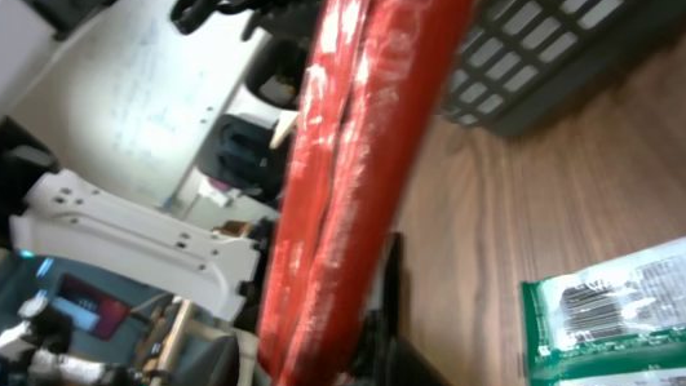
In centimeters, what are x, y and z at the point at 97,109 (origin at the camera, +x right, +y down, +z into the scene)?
(-179.3, -61.5, 293.1)

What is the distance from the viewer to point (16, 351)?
1104 millimetres

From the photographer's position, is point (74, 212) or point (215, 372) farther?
point (74, 212)

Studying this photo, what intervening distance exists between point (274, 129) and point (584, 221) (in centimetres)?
251.3

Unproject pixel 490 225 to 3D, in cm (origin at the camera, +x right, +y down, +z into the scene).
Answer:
(13.7, 3.0, 40.2)

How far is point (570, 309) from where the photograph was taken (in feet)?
0.906

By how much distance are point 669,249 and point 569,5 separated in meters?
0.197

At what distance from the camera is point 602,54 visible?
36.4 cm

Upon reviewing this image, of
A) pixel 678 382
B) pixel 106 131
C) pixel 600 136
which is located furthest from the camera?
pixel 106 131

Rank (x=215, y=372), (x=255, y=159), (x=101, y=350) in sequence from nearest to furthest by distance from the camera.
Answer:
(x=215, y=372)
(x=101, y=350)
(x=255, y=159)

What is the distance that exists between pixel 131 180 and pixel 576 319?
142.22 inches

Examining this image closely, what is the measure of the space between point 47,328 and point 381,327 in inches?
43.45

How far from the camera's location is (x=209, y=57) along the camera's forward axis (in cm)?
268.7

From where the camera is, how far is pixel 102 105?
2916mm

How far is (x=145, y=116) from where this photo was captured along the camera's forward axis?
9.735 feet

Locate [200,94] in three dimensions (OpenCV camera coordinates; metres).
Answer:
(-0.991, -0.683, 2.858)

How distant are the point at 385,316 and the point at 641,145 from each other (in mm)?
268

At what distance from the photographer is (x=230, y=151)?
2663mm

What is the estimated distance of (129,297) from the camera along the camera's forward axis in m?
2.126

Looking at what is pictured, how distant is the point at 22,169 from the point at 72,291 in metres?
2.090

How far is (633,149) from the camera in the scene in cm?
31.6

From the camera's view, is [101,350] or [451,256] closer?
[451,256]

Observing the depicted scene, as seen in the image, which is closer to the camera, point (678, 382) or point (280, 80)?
point (678, 382)
